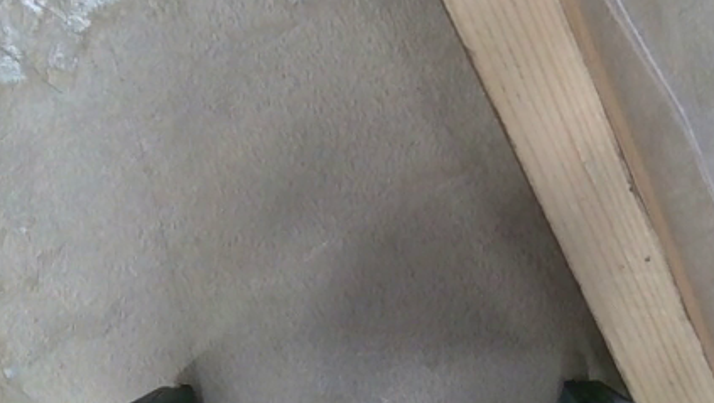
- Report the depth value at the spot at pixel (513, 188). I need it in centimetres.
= 13.2
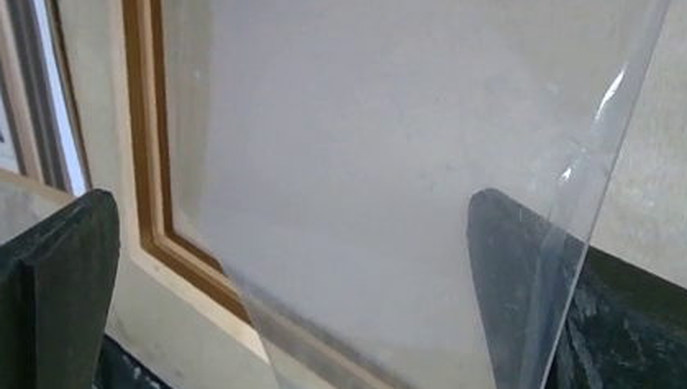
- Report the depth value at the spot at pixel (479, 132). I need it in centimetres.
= 25.2
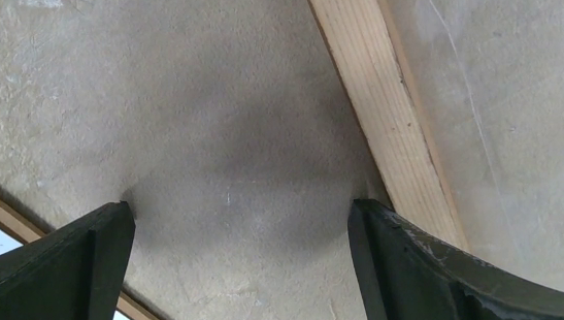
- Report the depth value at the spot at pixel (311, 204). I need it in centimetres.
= 15.3
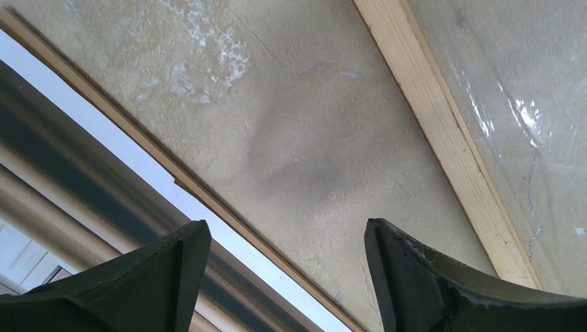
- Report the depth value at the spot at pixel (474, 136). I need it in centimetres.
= 15.9
